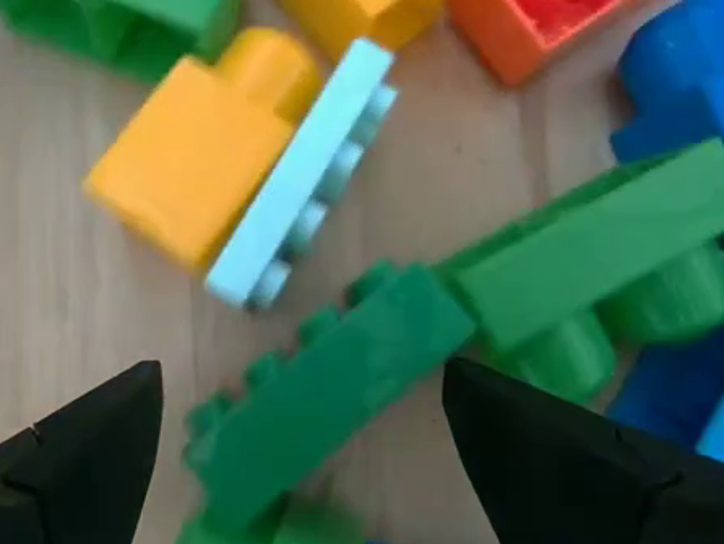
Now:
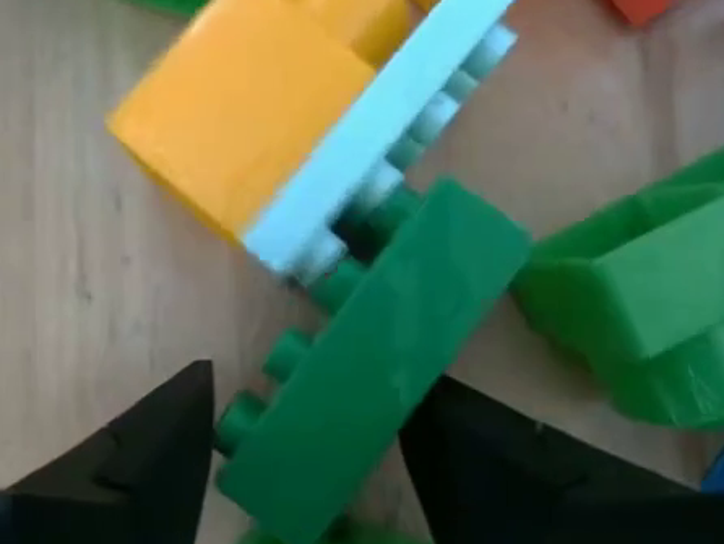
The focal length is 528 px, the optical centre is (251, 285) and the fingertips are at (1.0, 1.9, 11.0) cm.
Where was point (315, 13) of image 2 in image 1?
[244, 89]
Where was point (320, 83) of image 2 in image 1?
[247, 143]
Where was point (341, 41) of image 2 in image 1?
[266, 109]
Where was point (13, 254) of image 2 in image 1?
[1, 281]
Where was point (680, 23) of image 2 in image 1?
[549, 83]
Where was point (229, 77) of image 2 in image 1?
[175, 141]
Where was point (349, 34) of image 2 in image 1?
[272, 103]
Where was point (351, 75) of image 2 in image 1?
[277, 134]
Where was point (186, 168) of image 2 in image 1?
[158, 215]
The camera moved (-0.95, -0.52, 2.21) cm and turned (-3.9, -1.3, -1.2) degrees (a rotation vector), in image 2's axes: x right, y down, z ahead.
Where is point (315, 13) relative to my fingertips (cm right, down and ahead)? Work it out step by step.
In image 1: (244, 89)
Lens distortion: small
Without the rotation = (244, 89) rotated by (3.9, 1.3, 1.2) degrees = (261, 47)
Parallax in x = 261 - 315 = -54 px
Pixels from centre = 261 - 251 = 10 px
Depth = (focal length * move right - pixels from centre * move ahead) / parallax = (528 * (-0.95) - 10 * 2.21) / (-54) = (-501.6 - 22.1) / (-54) = -523.7 / (-54) = 9.7 cm
Right of the camera = (x - centre x) * depth / focal length = (315 - 251) * 9.7 / 528 = 1.2 cm
Down from the camera = (y - centre y) * depth / focal length = (13 - 285) * 9.7 / 528 = -5.0 cm
Offset = (right, down, depth) - fingertips = (1.2, -5.0, 9.7) - (1.0, 1.9, 11.0) = (0.2, -6.9, -1.3) cm
Would the fingertips close on that exact spot? no
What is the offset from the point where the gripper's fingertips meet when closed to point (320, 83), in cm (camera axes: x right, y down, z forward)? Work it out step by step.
In image 1: (247, 143)
Lens distortion: small
Without the rotation = (247, 143) rotated by (3.9, 1.3, 1.2) degrees = (262, 104)
Parallax in x = 262 - 320 = -58 px
Pixels from centre = 262 - 251 = 11 px
Depth = (focal length * move right - pixels from centre * move ahead) / parallax = (528 * (-0.95) - 11 * 2.21) / (-58) = (-501.6 - 24.31) / (-58) = -525.91 / (-58) = 9.1 cm
Right of the camera = (x - centre x) * depth / focal length = (320 - 251) * 9.1 / 528 = 1.2 cm
Down from the camera = (y - centre y) * depth / focal length = (83 - 285) * 9.1 / 528 = -3.5 cm
Offset = (right, down, depth) - fingertips = (1.2, -3.5, 9.1) - (1.0, 1.9, 11.0) = (0.2, -5.4, -1.9) cm
Would the fingertips close on that exact spot? no
